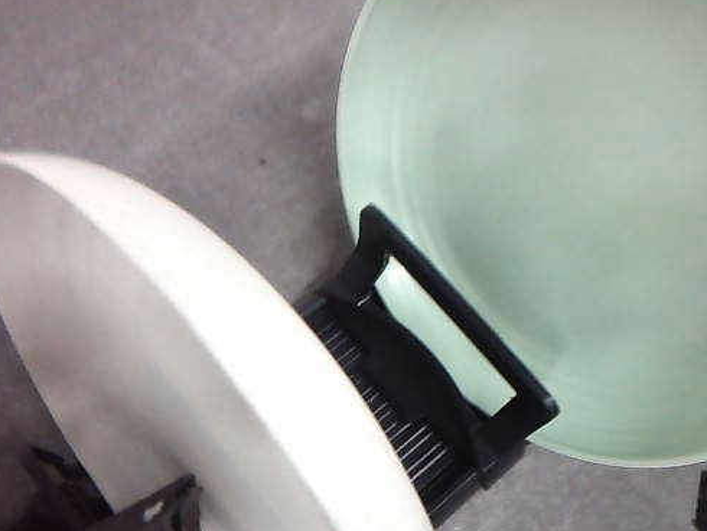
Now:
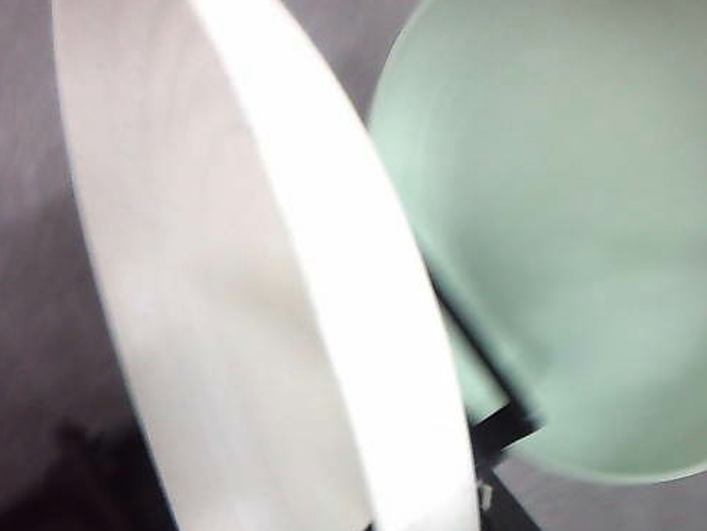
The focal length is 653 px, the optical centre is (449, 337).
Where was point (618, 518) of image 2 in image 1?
[652, 512]
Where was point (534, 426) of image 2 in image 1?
[552, 414]
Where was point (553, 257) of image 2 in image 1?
[554, 232]
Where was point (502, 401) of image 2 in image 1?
[514, 392]
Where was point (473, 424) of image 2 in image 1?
[486, 423]
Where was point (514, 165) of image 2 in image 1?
[502, 136]
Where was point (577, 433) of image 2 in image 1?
[599, 420]
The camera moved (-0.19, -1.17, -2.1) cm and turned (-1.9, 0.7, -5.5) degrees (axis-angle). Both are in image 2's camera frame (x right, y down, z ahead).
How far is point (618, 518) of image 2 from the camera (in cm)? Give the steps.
Match in image 1: (652, 512)
Lens distortion: small
Without the rotation = (652, 512) rotated by (1.9, -0.7, 5.5) degrees = (625, 506)
Parallax in y = 506 − 518 = -12 px
Pixels from centre = 506 − 337 = 169 px
Depth = (focal length × move down − pixels from centre × move ahead) ÷ parallax = (653 × (-1.17) − 169 × (-2.1)) ÷ (-12) = (-764.01 − (-354.9)) ÷ (-12) = -409.11 ÷ (-12) = 34.1 cm
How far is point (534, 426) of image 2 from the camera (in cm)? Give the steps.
Match in image 1: (552, 414)
Lens distortion: small
Without the rotation = (552, 414) rotated by (1.9, -0.7, 5.5) degrees = (537, 401)
Parallax in y = 401 − 426 = -25 px
Pixels from centre = 401 − 337 = 64 px
Depth = (focal length × move down − pixels from centre × move ahead) ÷ parallax = (653 × (-1.17) − 64 × (-2.1)) ÷ (-25) = (-764.01 − (-134.4)) ÷ (-25) = -629.61 ÷ (-25) = 25.2 cm
